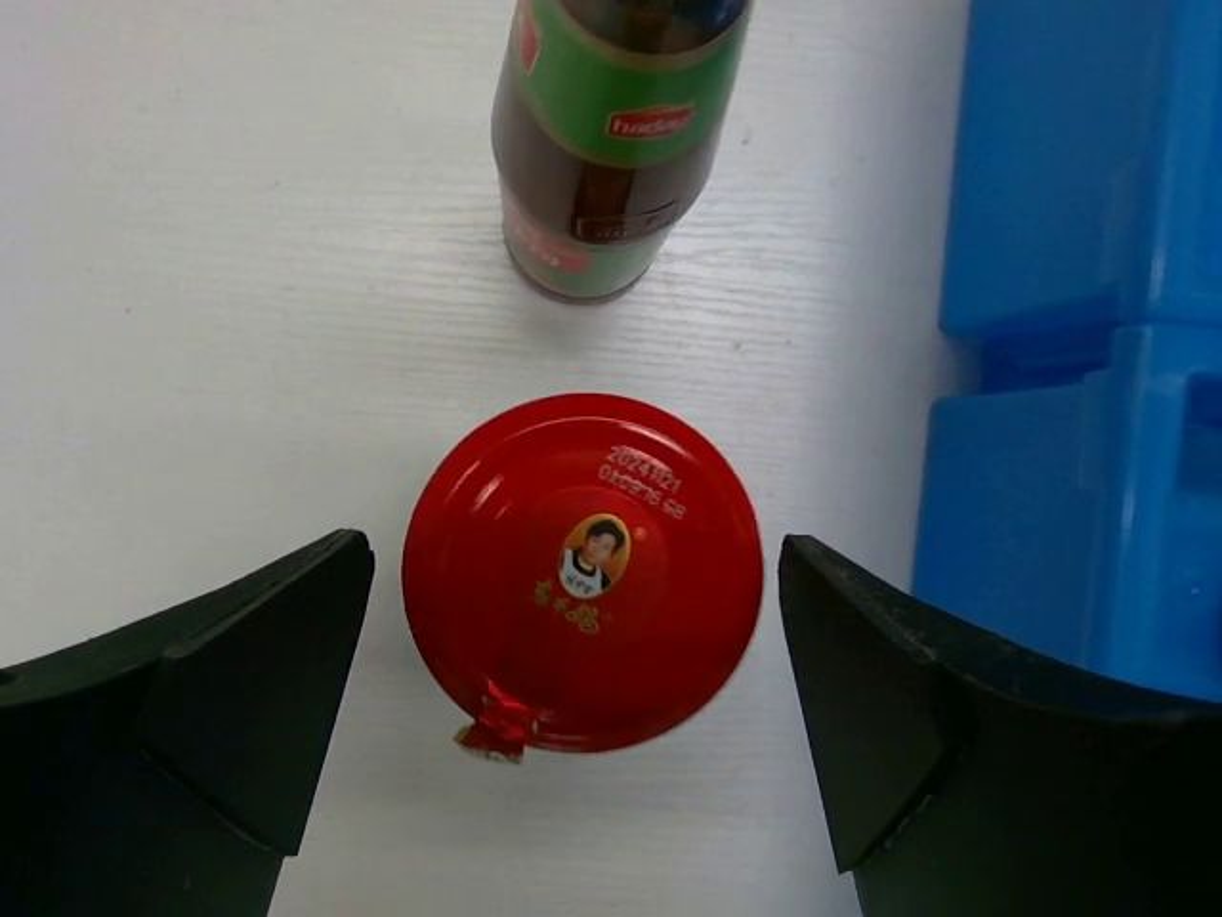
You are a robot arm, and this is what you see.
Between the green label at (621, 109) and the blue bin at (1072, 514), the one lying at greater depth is the blue bin.
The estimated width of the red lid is 6.4cm.
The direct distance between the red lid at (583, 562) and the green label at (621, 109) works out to 7.6cm.
